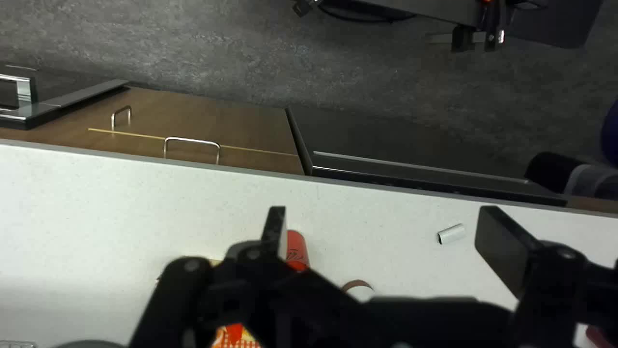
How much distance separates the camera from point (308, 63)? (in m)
1.457

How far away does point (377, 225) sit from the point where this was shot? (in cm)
67.7

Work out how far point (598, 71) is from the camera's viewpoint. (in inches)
63.5

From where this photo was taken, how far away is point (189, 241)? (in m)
0.646

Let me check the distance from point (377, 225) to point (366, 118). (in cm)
79.7

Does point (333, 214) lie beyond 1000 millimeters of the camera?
No

